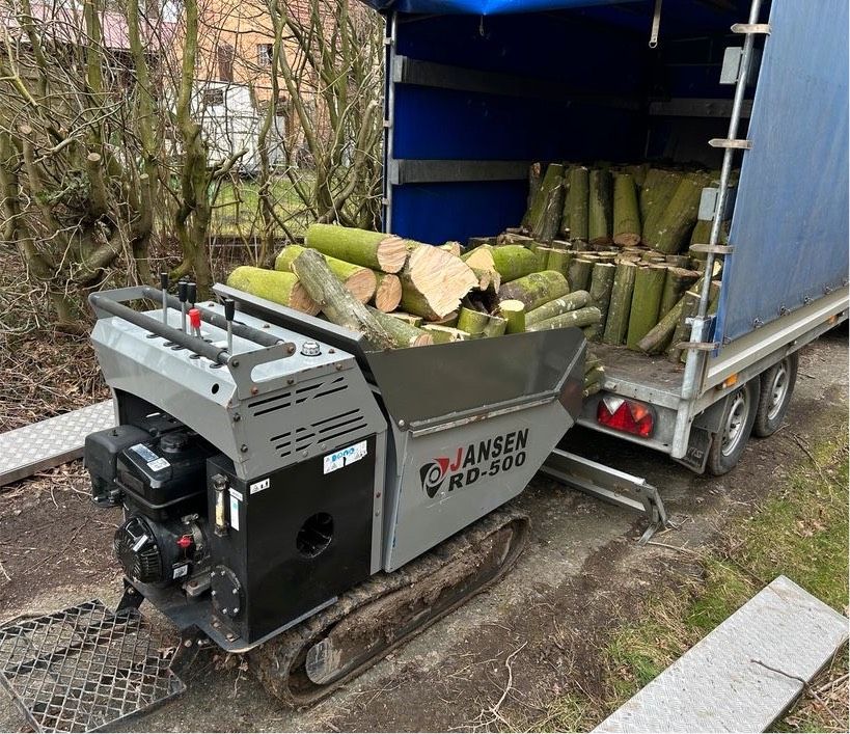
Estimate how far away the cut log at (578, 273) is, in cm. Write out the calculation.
Edges: (581, 256), (576, 290)
Real size ≈ 23.5 cm
Apparent size = sqrt((581 - 576)^2 + (290 - 256)^2) = 34 px
Focal length ≈ 690 px
Depth = focal length * real size / apparent size = 690 * 23.5 / 34 = 476.9 cm
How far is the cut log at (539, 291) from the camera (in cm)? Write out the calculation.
Edges: (501, 299), (563, 275)
Real size ≈ 37.8 cm
Apparent size = sqrt((563 - 501)^2 + (299 - 275)^2) = 66 px
Depth = focal length * real size / apparent size = 690 * 37.8 / 66 = 395.2 cm
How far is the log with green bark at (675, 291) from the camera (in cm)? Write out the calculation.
Edges: (698, 273), (658, 318)
Real size ≈ 39.2 cm
Apparent size = sqrt((698 - 658)^2 + (318 - 273)^2) = 60 px
Depth = focal length * real size / apparent size = 690 * 39.2 / 60 = 450.8 cm
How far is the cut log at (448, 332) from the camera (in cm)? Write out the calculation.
Edges: (422, 329), (469, 334)
Real size ≈ 21.4 cm
Apparent size = sqrt((469 - 422)^2 + (334 - 329)^2) = 47 px
Depth = focal length * real size / apparent size = 690 * 21.4 / 47 = 314.2 cm
